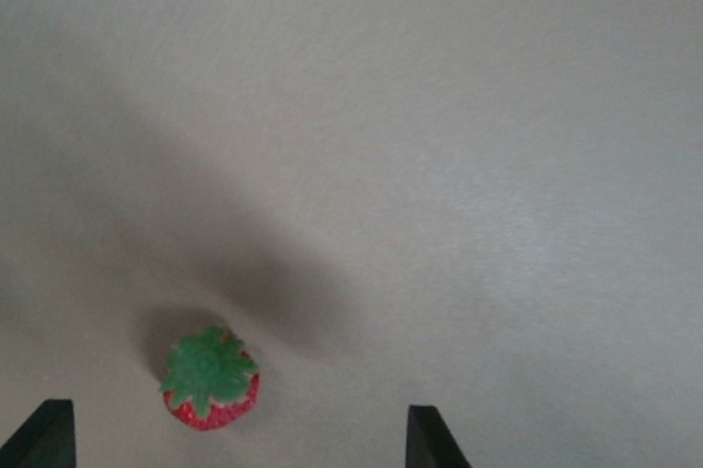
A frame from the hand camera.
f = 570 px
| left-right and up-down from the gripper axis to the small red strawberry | left: 1.2 cm / up: 0.8 cm |
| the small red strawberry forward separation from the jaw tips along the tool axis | 1.8 cm |
